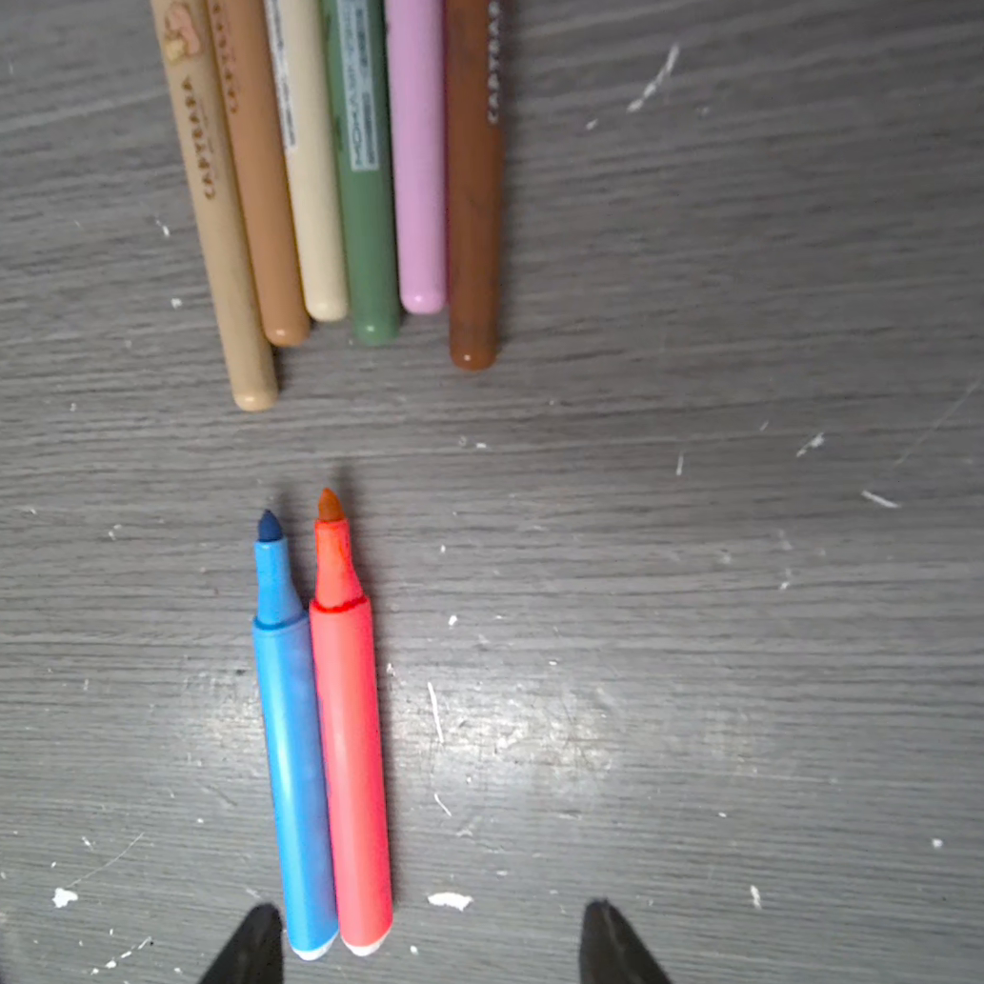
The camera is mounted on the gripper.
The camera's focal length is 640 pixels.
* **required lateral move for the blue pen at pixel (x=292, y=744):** left
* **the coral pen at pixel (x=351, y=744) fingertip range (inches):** 2.8
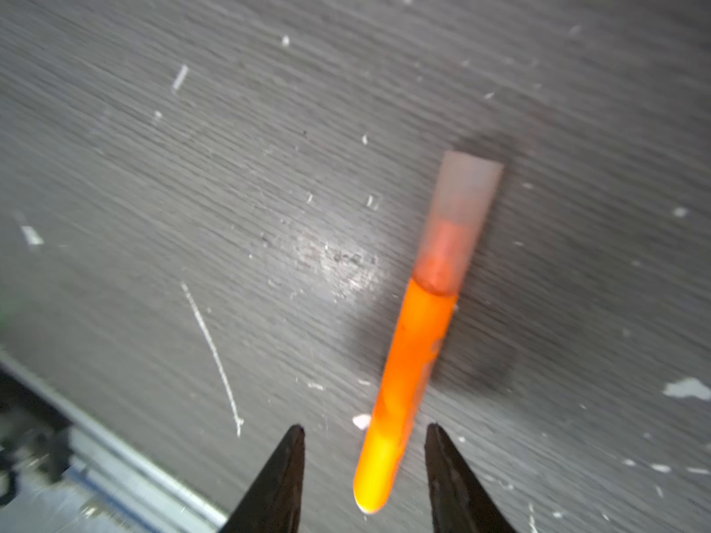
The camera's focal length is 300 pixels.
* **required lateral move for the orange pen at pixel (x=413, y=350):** right
